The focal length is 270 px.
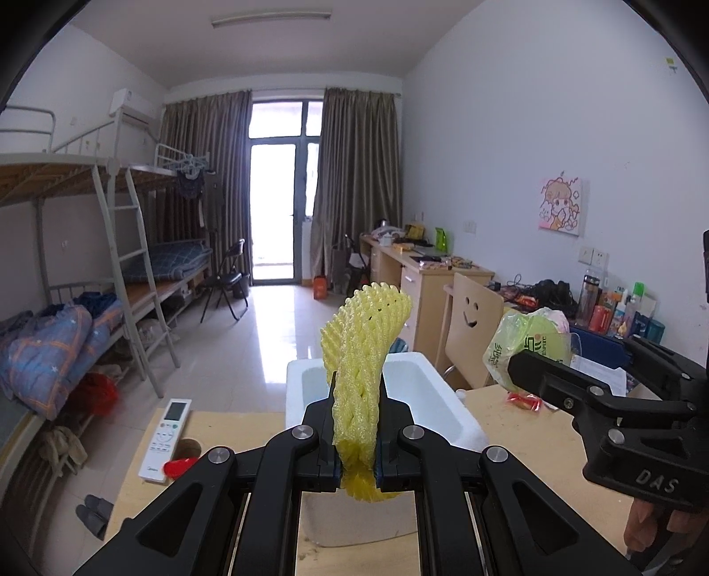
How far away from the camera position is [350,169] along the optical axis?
315.1 cm

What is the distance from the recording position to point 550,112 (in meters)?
0.912

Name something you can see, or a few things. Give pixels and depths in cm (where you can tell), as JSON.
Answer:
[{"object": "white remote", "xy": [166, 439], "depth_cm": 31.6}, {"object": "yellow foam net sleeve", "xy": [361, 355]}, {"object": "wooden table", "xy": [222, 426], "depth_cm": 39.4}, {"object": "white foam box", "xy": [443, 399], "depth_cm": 26.0}, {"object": "tissue pack", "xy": [527, 346], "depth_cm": 11.1}]

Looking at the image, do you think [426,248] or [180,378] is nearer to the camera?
[180,378]

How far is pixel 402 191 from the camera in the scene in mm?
3327

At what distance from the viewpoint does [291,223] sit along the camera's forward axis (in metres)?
3.428

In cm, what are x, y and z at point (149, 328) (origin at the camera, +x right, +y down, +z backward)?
(-159.2, 15.0, -166.3)

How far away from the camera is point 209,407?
135.0 centimetres

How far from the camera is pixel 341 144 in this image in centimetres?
300.1

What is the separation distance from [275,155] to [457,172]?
2.359m

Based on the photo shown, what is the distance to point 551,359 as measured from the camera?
3.96 inches

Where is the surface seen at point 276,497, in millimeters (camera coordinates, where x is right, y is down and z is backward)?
(-19, 45, -52)

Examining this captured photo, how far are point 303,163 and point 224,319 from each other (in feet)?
7.213

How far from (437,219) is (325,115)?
202.8 cm

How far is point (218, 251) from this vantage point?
314.2 cm

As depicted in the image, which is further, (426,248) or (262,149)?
(262,149)

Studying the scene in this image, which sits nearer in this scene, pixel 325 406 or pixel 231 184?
pixel 325 406

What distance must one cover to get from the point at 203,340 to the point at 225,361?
0.455 meters
